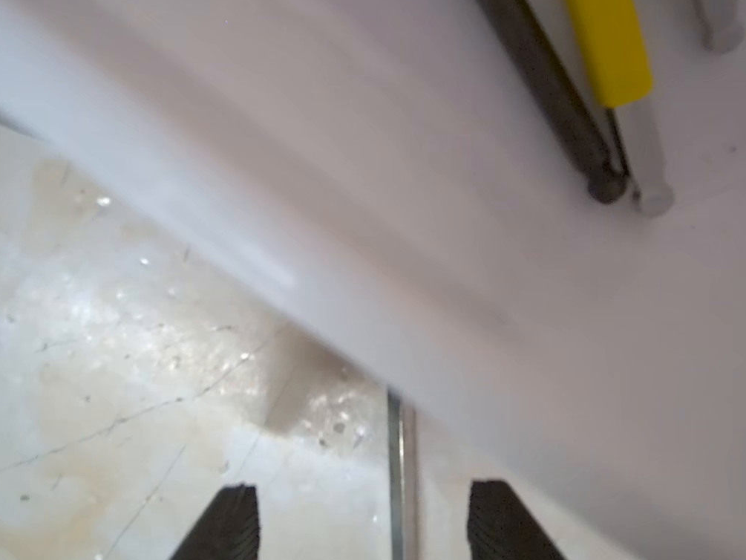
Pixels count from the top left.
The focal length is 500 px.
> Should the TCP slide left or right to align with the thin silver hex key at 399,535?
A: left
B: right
B: right
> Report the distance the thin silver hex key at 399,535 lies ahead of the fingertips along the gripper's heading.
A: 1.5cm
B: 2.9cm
A: 1.5cm
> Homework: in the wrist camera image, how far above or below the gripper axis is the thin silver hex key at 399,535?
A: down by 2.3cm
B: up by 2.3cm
A: down by 2.3cm
